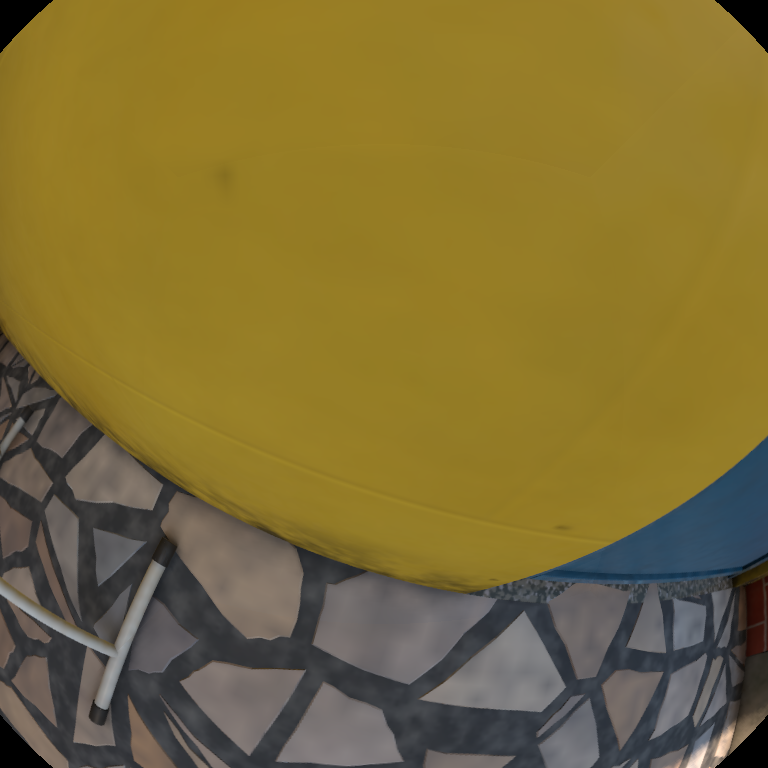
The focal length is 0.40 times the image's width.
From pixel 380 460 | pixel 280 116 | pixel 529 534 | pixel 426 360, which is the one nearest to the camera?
pixel 280 116

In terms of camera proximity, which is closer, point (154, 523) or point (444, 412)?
point (444, 412)

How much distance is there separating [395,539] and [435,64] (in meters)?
0.260

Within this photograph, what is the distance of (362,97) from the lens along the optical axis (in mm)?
42

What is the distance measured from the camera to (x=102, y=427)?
1.294 feet

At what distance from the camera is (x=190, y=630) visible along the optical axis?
0.267 metres

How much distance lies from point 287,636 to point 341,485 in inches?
12.80

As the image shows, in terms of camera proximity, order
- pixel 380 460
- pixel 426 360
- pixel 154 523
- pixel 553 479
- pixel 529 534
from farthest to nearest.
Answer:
pixel 154 523, pixel 529 534, pixel 380 460, pixel 553 479, pixel 426 360

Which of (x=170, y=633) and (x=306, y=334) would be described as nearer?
(x=306, y=334)

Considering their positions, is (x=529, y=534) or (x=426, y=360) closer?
(x=426, y=360)

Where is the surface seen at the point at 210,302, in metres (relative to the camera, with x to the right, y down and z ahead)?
(-0.062, -0.029, 0.094)

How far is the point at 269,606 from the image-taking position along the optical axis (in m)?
0.321

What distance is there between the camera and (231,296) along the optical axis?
0.089 m

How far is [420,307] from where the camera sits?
75 mm

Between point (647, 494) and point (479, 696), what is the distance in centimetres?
40.8

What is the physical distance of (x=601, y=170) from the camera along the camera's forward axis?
0.126 feet

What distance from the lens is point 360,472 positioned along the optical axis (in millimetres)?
148

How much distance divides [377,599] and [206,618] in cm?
25.0

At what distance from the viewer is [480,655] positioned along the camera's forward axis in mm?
295

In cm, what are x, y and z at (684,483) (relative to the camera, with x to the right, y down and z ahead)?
(14.2, 4.7, 8.8)

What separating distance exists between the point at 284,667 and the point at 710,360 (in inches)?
19.35

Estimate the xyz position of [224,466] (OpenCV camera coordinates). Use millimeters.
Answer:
(-130, 67, 219)
